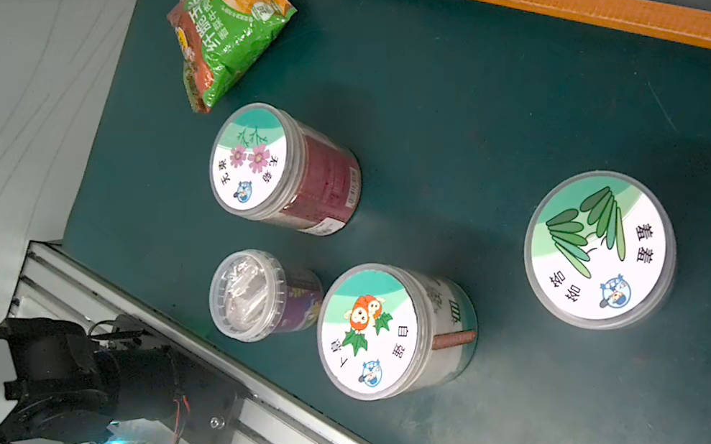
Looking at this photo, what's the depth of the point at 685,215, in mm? 290 mm
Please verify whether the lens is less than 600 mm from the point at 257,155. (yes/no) Yes
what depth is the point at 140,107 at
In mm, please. 683 mm
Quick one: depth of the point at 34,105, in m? 0.717 m
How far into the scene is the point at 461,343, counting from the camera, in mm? 347 mm
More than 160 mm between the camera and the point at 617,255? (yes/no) Yes
